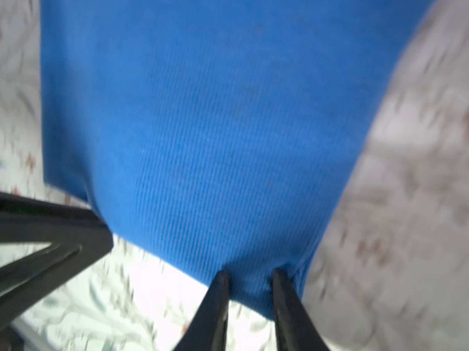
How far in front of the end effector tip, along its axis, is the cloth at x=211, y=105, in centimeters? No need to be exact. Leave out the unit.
3

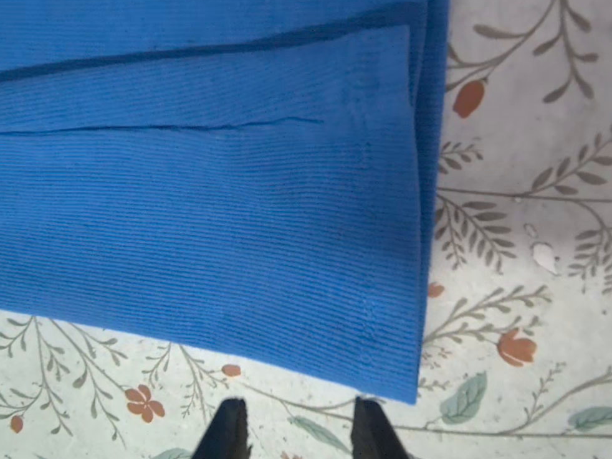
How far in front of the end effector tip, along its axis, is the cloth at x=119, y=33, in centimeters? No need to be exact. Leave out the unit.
8

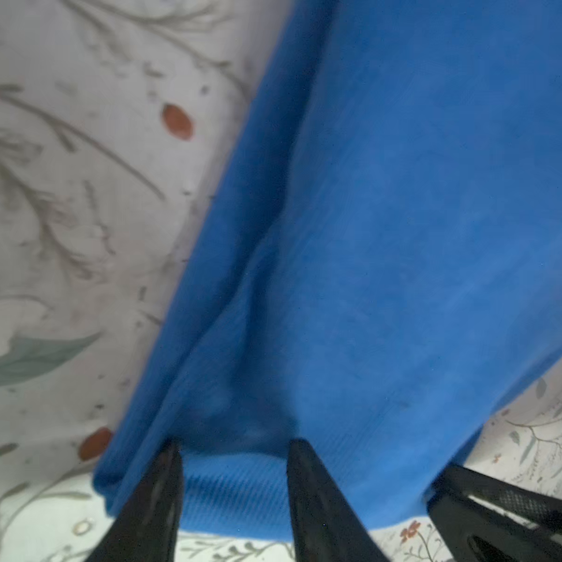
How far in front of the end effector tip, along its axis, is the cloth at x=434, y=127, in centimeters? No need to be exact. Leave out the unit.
2

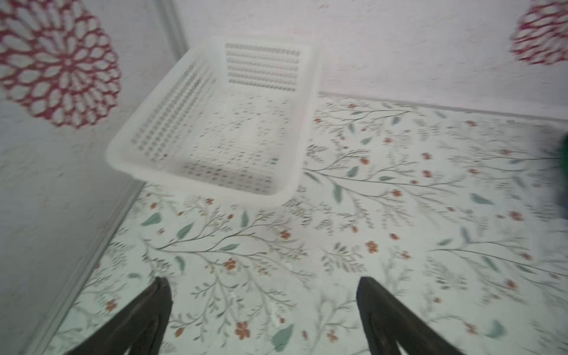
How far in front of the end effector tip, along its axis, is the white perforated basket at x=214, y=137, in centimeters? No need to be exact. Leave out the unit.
34

